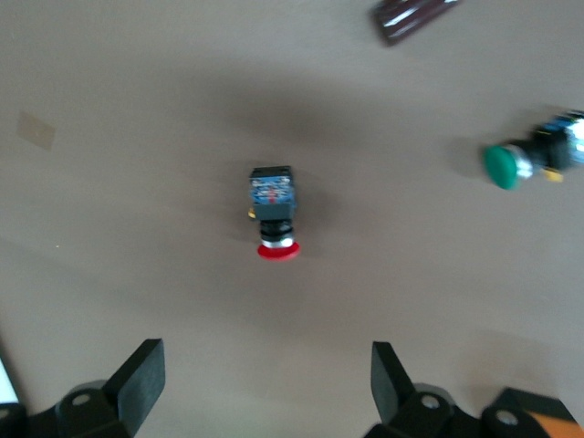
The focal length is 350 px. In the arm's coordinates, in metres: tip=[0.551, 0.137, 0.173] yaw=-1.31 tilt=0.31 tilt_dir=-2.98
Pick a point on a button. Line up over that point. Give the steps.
Button: pixel (274, 214)
Where the gripper would land: (285, 219)
Gap right in the picture ≈ -0.009 m
Gap up in the picture ≈ 0.005 m
Picture right, in the arm's axes = (cos(yaw), sin(yaw)) = (cos(-1.31), sin(-1.31)) = (0.258, -0.966)
Picture up, in the arm's axes = (-sin(yaw), cos(yaw)) = (0.966, 0.258)
Move = gap right × picture right + gap up × picture up = -0.009 × (0.258, -0.966) + 0.005 × (0.966, 0.258) = (0.003, 0.010) m
Goal = tip + move = (0.551, 0.137) + (0.003, 0.010) = (0.554, 0.147) m
Distance to move = √(0.003² + 0.010²) = 0.010 m
Lined up to begin with (within 0.02 m)? 0.010 < 0.02, so yes
